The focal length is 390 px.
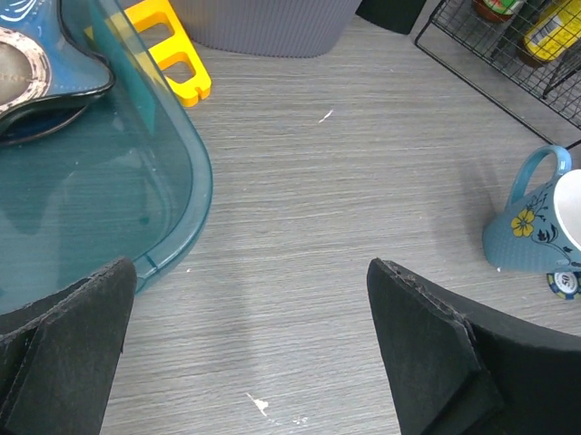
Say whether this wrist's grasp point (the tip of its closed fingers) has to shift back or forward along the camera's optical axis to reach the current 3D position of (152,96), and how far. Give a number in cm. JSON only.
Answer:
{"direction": "forward", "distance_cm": 15.3}

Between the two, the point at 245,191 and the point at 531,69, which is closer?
the point at 245,191

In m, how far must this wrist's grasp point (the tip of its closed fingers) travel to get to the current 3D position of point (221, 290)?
0.205

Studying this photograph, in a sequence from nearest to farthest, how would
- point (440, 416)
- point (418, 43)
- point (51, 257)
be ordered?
1. point (440, 416)
2. point (51, 257)
3. point (418, 43)

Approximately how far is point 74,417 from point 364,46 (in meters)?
0.481

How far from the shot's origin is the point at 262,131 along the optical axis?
404mm

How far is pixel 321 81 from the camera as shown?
17.45 inches

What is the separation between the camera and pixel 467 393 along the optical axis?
0.084 metres

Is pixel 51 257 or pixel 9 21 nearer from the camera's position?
pixel 51 257

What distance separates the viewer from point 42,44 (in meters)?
0.337

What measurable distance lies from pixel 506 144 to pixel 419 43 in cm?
16.1

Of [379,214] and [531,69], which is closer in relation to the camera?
[379,214]

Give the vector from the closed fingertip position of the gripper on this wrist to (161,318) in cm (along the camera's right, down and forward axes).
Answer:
(-9.6, 6.6, 17.3)

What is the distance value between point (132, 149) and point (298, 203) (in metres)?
0.167

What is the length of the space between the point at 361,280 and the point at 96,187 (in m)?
0.260

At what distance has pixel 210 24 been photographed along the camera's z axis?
393mm

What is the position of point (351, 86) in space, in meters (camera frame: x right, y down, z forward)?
(0.069, -0.149, 0.451)

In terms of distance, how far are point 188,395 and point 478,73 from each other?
1.612 feet

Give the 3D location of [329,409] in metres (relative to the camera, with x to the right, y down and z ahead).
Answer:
(0.032, 0.162, 0.332)

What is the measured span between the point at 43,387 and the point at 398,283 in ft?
0.315

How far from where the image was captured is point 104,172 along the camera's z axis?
35.0cm

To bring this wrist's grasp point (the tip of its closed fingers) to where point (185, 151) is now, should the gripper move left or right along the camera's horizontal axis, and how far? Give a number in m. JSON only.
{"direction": "left", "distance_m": 0.066}

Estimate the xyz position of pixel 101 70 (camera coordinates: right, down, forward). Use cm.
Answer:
(-16.0, -12.5, 32.0)

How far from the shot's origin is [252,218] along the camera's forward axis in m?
0.371

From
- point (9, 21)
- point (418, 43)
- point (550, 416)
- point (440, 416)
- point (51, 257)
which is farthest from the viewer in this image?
point (418, 43)

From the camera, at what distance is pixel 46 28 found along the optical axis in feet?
1.109

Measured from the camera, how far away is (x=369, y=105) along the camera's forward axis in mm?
448
